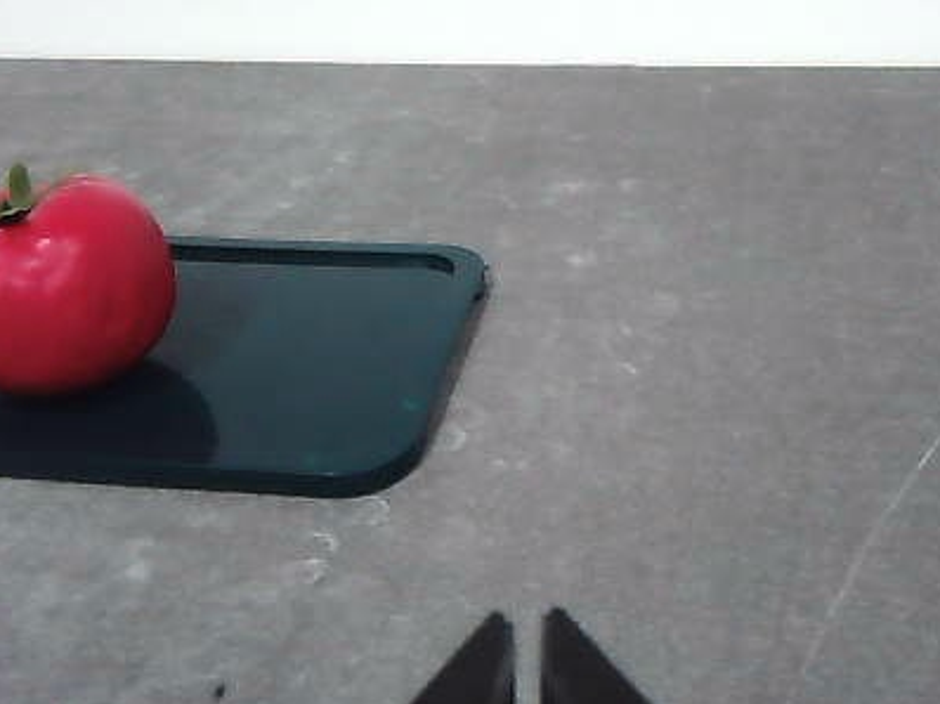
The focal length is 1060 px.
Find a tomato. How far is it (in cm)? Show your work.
Position in the image: (43, 289)
Edges: (40, 190), (40, 393)
Size in the image = 393 - 190 = 203 px
Real size ≈ 6.9 cm
Distance from the camera = focal length · real size / size in the image = 1060 · 6.9 / 203 = 36.0 cm
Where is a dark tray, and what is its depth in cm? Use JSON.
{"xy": [301, 369], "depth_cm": 38.9}
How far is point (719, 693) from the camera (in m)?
0.264
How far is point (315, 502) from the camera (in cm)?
33.1
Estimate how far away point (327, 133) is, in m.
0.607
